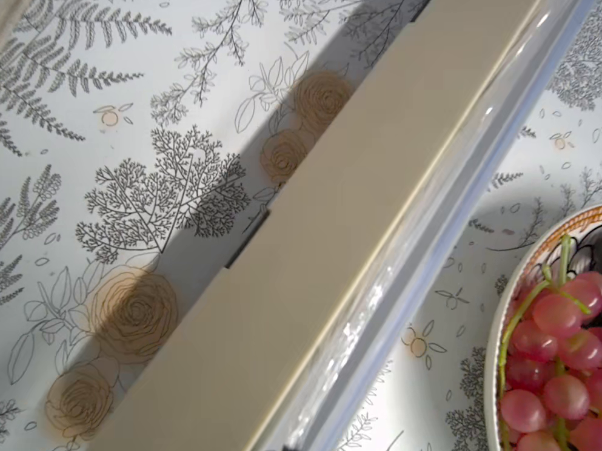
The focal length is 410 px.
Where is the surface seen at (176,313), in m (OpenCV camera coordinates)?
(-0.060, 0.039, 0.190)

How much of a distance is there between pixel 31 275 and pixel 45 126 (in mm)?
67

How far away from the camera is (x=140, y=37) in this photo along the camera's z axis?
212mm

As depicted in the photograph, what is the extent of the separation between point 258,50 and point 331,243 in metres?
0.131

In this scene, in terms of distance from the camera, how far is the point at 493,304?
240 mm

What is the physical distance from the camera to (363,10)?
256 mm

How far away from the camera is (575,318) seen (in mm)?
187

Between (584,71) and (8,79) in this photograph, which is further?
(584,71)

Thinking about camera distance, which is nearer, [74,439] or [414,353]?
[74,439]

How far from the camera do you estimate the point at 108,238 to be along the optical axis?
0.188 m

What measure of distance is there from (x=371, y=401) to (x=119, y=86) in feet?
0.646

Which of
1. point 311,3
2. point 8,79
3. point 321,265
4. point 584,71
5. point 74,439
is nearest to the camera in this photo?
point 321,265

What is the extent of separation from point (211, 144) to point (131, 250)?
0.213 ft

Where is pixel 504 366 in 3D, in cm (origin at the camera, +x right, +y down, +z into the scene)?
(10.0, 6.6, 20.8)

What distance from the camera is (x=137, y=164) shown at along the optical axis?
0.199 meters

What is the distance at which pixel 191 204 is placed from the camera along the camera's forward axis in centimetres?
20.2

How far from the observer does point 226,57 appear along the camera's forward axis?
0.734 ft

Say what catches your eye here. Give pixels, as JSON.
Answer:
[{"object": "plastic wrap", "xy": [392, 279]}]
